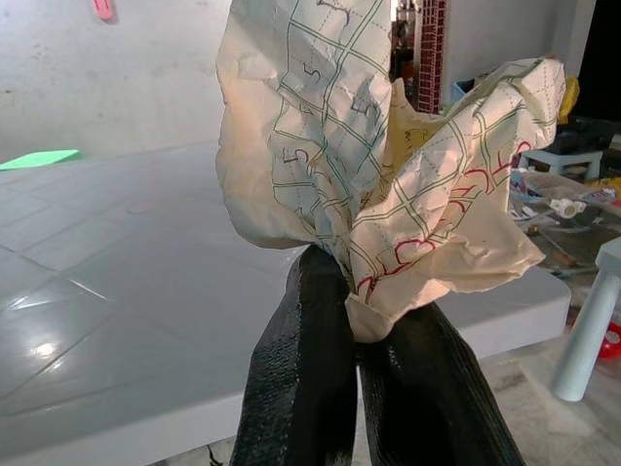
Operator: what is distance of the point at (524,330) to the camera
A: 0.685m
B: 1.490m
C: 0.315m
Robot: C
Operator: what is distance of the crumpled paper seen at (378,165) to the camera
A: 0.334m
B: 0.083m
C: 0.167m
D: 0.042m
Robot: B
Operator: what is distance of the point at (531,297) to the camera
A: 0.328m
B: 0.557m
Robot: A
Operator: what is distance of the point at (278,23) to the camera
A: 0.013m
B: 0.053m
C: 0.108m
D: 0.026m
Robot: C
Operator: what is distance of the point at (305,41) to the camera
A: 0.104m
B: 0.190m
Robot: A
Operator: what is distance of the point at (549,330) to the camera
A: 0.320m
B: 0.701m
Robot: A
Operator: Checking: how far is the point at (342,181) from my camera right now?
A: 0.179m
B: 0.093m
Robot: B
